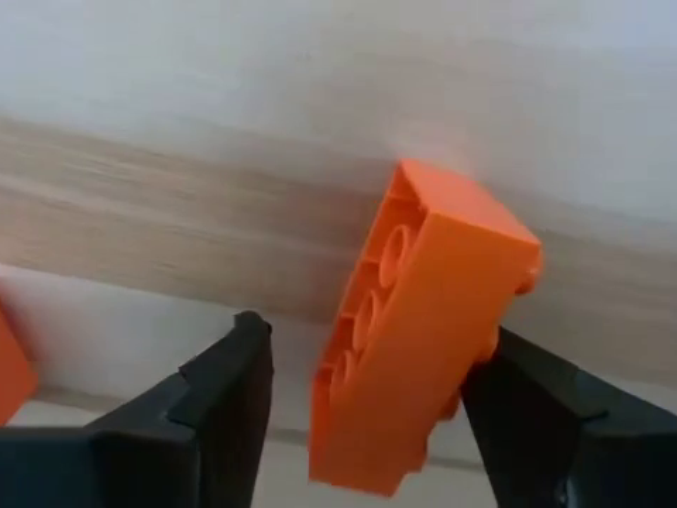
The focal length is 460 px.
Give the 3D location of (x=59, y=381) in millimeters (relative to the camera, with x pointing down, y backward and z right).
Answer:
(38, -129, -82)

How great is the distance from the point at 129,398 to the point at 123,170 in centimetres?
7.1

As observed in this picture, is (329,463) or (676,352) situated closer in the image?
(329,463)

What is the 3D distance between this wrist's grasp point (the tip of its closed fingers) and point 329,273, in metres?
0.02

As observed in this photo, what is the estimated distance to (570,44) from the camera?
93 mm

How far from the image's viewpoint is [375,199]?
0.11 metres

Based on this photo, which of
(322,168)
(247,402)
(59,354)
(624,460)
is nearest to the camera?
(624,460)

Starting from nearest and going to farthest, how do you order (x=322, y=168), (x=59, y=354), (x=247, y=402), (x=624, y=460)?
(x=624, y=460), (x=247, y=402), (x=322, y=168), (x=59, y=354)

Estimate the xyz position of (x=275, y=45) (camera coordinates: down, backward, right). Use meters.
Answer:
(-0.042, -0.091, -0.013)

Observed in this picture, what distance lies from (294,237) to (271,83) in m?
0.04

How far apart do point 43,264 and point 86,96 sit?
46 millimetres

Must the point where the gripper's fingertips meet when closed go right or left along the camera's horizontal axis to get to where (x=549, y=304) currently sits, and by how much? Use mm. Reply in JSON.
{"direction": "right", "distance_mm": 51}

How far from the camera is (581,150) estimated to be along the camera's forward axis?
0.340ft

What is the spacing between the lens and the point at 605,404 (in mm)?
65

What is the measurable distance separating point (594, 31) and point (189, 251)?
0.327ft

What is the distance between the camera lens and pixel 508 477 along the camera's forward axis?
0.265 ft

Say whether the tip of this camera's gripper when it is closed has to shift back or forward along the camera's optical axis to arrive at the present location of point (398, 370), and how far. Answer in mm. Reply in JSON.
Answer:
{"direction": "back", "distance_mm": 27}

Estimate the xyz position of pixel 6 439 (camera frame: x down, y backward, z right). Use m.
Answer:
(0.015, -0.034, -0.026)

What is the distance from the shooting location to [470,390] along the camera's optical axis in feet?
0.30

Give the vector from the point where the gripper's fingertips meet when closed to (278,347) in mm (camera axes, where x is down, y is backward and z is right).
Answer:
(7, -16, -21)

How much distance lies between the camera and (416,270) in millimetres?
75

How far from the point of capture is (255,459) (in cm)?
8.9

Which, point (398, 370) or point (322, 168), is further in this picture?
point (322, 168)

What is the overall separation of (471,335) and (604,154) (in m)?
0.06

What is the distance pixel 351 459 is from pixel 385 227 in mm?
48

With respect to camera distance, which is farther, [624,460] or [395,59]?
[395,59]

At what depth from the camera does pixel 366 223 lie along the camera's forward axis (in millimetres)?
109
